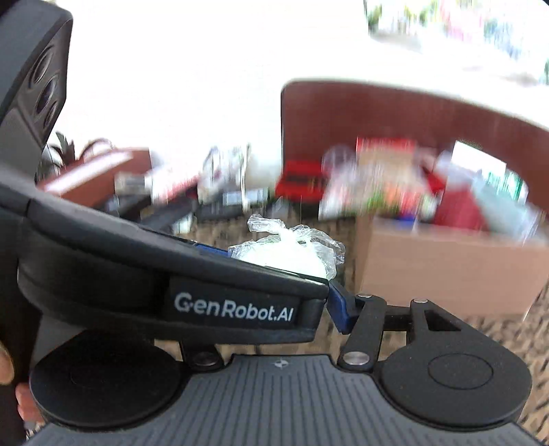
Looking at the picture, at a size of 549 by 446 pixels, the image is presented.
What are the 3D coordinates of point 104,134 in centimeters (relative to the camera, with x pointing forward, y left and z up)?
(61.1, 54.2, 26.7)

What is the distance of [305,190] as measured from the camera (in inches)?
16.19

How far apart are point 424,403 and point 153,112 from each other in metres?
0.697

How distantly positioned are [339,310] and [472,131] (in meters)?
0.500

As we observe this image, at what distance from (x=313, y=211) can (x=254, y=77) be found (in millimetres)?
301

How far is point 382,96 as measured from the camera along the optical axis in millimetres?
410

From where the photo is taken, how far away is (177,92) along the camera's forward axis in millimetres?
511

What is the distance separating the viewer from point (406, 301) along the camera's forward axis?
23.5 cm

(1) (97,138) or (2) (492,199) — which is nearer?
(2) (492,199)

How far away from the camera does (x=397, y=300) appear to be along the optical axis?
0.237 meters

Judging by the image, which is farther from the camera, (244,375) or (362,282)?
(362,282)

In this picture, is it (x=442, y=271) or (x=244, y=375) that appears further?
(x=442, y=271)

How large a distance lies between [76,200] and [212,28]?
1.489 ft

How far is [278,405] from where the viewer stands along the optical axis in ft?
0.137

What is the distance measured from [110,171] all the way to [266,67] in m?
0.398

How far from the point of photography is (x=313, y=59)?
1.384 feet

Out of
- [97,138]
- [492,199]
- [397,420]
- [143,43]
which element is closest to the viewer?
[397,420]

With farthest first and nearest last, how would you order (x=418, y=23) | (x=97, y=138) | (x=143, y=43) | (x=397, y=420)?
(x=97, y=138) → (x=143, y=43) → (x=418, y=23) → (x=397, y=420)

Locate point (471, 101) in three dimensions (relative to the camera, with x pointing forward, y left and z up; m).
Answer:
(0.358, -0.373, 0.237)

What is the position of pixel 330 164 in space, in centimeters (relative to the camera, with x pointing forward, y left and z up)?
(44.0, -8.6, 10.2)

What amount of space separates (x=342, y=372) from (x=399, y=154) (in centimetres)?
30.7

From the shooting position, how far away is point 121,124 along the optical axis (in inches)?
22.91

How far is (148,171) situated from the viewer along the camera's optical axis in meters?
0.589
